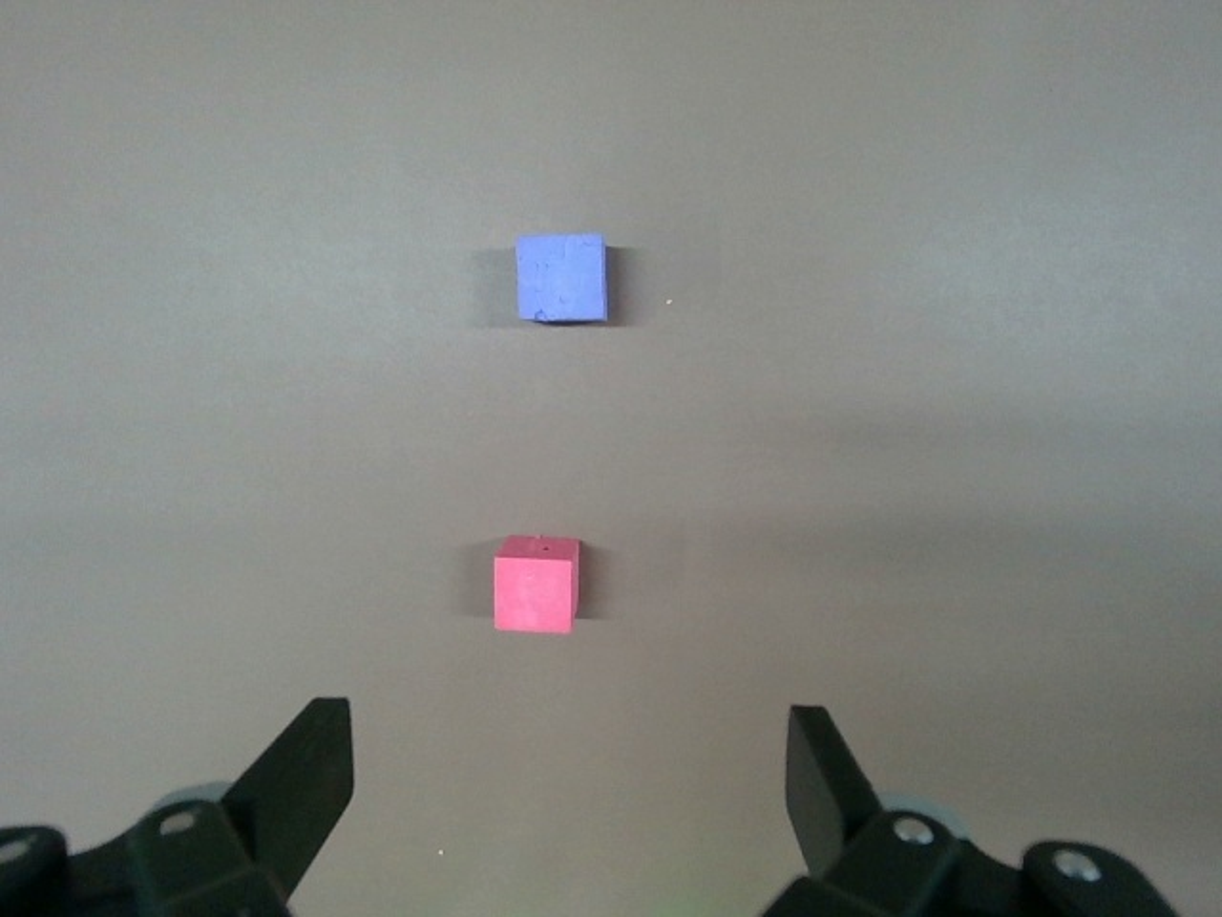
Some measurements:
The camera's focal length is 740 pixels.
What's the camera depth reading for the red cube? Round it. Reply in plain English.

Maybe 57 cm.

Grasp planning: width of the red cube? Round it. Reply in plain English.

Just about 7 cm.

